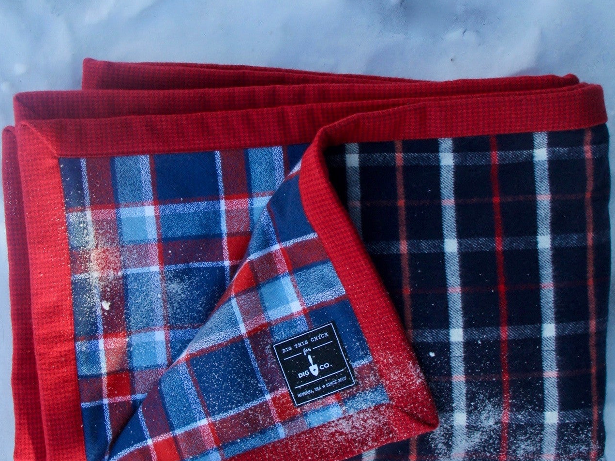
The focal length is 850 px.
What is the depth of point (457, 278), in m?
0.73
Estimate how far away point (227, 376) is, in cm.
70.5
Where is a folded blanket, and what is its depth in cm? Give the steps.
Pixel: (303, 286)
Edges: (12, 304), (608, 263)
Apparent size = √((608 − 12)² + (304 − 263)²) = 597 px
Actual size ≈ 51.1 cm
Depth = focal length × actual size ÷ apparent size = 850 × 51.1 ÷ 597 = 72.8 cm
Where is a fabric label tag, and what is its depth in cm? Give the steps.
Pixel: (314, 364)
Edges: (300, 334), (328, 395)
Apparent size = √((328 − 300)² + (395 − 334)²) = 67 px
Actual size ≈ 5.5 cm
Depth = focal length × actual size ÷ apparent size = 850 × 5.5 ÷ 67 = 69.8 cm
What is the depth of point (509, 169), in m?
0.72
